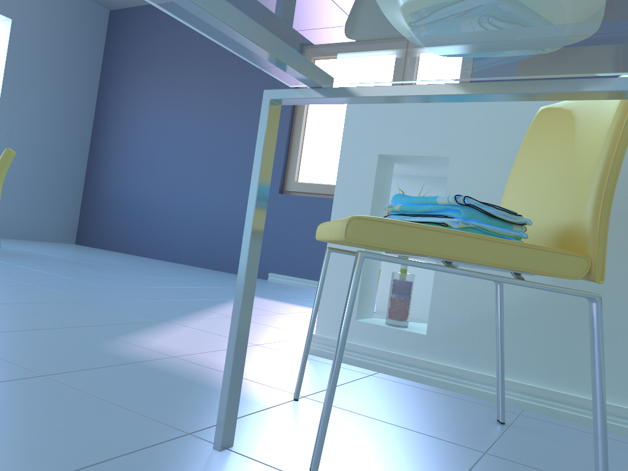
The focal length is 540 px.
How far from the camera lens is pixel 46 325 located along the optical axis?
1531 mm

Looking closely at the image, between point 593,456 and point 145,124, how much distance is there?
5.05m

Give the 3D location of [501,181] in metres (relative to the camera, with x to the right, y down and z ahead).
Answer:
(0.49, -0.14, 1.42)

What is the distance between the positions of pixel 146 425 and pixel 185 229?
4.17 m

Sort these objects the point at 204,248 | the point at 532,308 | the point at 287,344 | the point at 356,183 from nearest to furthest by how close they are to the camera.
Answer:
1. the point at 532,308
2. the point at 356,183
3. the point at 287,344
4. the point at 204,248

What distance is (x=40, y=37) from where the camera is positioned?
5146 millimetres

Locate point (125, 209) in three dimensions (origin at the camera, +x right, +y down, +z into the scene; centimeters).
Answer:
(-186, -26, 536)

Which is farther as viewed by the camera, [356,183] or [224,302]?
[224,302]

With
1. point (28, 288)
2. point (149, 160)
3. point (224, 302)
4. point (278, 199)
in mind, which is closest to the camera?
point (28, 288)

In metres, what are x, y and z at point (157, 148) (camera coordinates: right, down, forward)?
(-1.50, -0.83, 5.21)

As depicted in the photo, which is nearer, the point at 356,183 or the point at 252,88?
the point at 356,183

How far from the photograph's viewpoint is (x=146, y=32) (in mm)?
5432

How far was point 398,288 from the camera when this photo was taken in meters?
1.55

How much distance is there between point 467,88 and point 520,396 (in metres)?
0.94

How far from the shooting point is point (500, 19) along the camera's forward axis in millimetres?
548

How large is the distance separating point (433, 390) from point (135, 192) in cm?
450

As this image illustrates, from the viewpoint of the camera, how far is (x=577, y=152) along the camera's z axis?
958 millimetres

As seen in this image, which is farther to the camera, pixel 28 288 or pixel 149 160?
pixel 149 160

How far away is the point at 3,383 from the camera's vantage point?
0.99m

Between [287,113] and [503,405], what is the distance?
3632 millimetres

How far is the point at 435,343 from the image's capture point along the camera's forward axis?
147 cm

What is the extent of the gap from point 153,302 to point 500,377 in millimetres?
1554

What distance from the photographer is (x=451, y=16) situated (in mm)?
557
